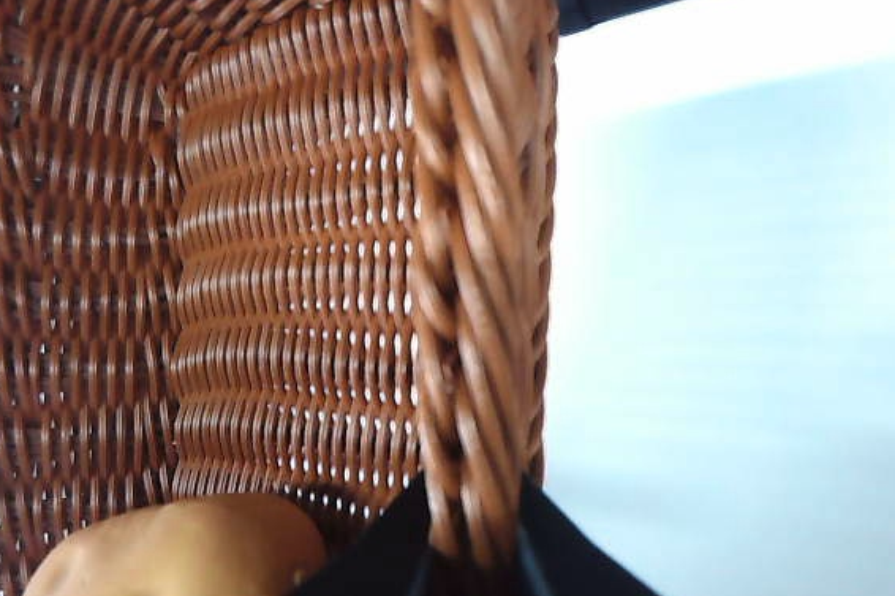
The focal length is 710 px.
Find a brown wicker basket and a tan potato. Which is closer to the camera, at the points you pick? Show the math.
Brown wicker basket: pixel (245, 179), depth ≈ 21.7 cm
Tan potato: pixel (217, 554), depth ≈ 16.3 cm
Compare the depths: 16.3 < 21.7
Closer to the camera: tan potato
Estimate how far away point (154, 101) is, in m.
0.237
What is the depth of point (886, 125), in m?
0.305
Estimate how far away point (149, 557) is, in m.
0.164
